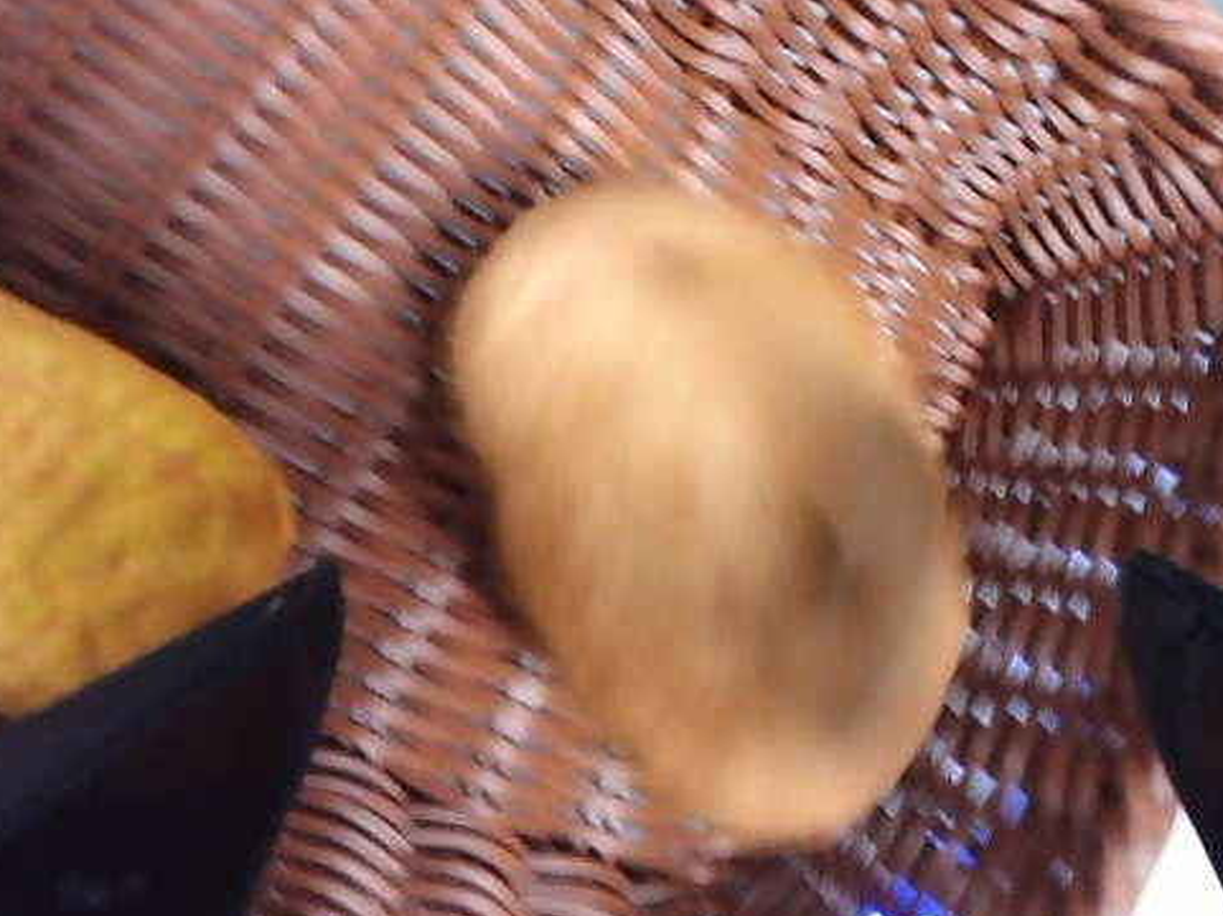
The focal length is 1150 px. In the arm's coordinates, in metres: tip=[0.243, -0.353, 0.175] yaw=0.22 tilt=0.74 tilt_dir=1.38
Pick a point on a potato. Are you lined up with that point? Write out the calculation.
Potato: pixel (713, 505)
Where the gripper would land if lowered vertically: (605, 638)
Gap right in the image ≈ 0.015 m
Gap up in the image ≈ 0.020 m
Image right, in the arm's axes = (cos(yaw), sin(yaw)) = (cos(0.22), sin(0.22)) = (0.976, 0.218)
Image up, in the arm's axes = (-sin(yaw), cos(yaw)) = (-0.218, 0.976)
Move = gap right · image right + gap up · image up = 0.015 · (0.976, 0.218) + 0.020 · (-0.218, 0.976) = (0.010, 0.023) m
New position = tip + move = (0.243, -0.353) + (0.010, 0.023) = (0.253, -0.330) m
Distance to move = √(0.010² + 0.023²) = 0.025 m
Lined up (within 0.02 m)? 0.025 ≥ 0.02, so no
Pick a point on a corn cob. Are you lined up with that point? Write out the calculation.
Corn cob: pixel (67, 489)
Where the gripper would land if lowered vertically: (605, 638)
Gap right in the image ≈ -0.079 m
Gap up in the image ≈ 0.019 m
Image right, in the arm's axes = (cos(yaw), sin(yaw)) = (cos(0.22), sin(0.22)) = (0.976, 0.218)
Image up, in the arm's axes = (-sin(yaw), cos(yaw)) = (-0.218, 0.976)
Move = gap right · image right + gap up · image up = -0.079 · (0.976, 0.218) + 0.019 · (-0.218, 0.976) = (-0.081, 0.001) m
New position = tip + move = (0.243, -0.353) + (-0.081, 0.001) = (0.162, -0.352) m
Distance to move = √((-0.081)² + 0.001²) = 0.081 m
Lined up (within 0.02 m)? 0.081 ≥ 0.02, so no
